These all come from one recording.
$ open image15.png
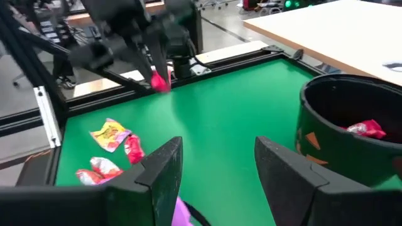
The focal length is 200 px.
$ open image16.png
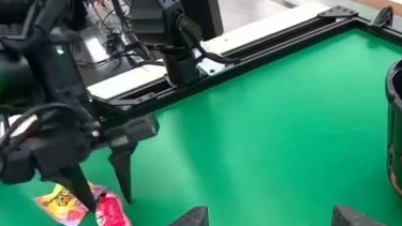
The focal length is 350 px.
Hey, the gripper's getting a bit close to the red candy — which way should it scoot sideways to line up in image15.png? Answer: Left
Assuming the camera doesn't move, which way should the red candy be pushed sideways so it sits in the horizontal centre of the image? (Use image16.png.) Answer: Right
